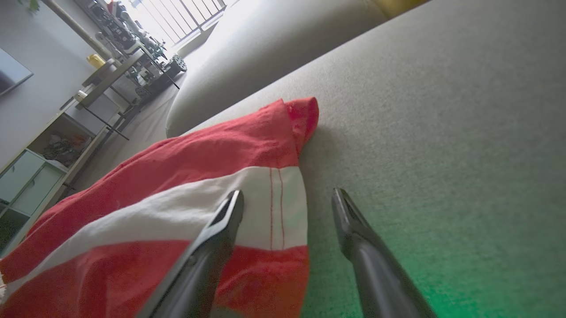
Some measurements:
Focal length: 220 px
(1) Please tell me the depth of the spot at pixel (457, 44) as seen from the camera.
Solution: Around 15.9 cm
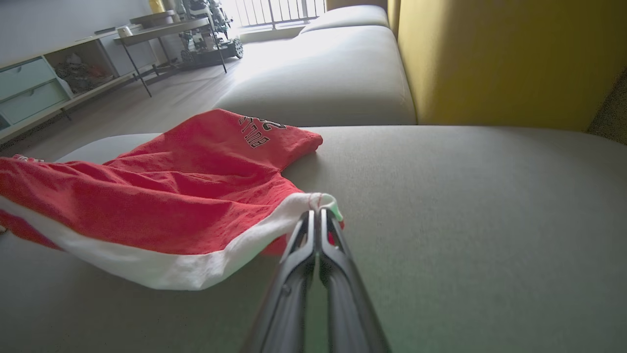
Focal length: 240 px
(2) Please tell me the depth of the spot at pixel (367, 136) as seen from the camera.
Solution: Around 37.1 cm
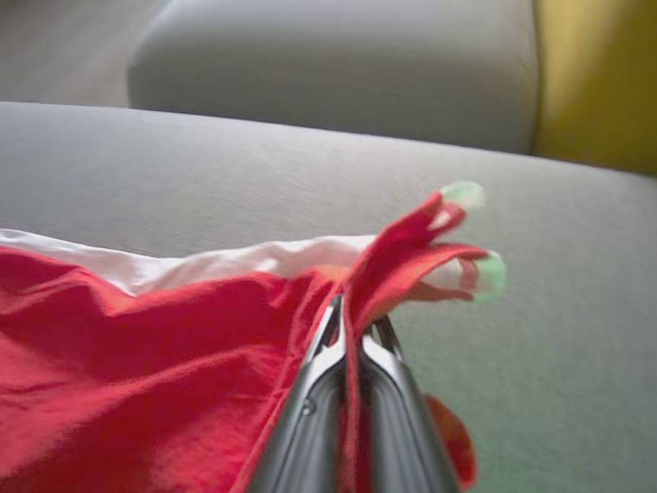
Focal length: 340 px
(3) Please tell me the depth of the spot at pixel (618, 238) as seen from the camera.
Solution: Around 23.9 cm
